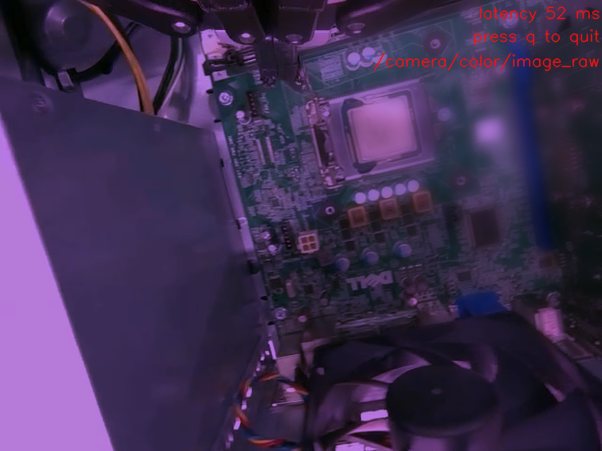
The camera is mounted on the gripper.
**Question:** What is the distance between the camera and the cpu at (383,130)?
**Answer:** 8 inches

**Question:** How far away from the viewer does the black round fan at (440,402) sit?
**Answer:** 5 inches

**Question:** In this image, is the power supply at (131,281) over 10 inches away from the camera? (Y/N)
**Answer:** N

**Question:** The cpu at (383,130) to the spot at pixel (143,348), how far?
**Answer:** 6 inches

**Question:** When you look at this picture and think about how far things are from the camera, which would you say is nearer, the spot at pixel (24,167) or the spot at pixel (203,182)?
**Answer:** The spot at pixel (24,167)

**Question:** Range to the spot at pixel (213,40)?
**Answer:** 8 inches

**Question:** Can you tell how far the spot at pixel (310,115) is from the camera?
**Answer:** 8 inches

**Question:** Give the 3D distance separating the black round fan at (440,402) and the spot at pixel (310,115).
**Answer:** 6 inches

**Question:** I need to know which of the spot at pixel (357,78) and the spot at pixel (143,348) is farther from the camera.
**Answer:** The spot at pixel (357,78)

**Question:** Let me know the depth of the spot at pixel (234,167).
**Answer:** 9 inches

